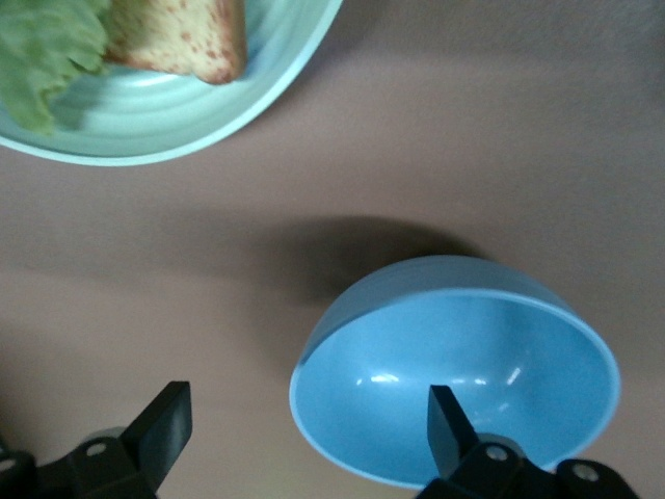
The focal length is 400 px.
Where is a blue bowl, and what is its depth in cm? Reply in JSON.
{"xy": [462, 322], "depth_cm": 20.7}
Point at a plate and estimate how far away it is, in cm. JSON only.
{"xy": [128, 116], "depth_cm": 15.5}
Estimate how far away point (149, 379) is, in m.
0.27
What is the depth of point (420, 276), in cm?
14.8
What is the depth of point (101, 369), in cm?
26.6
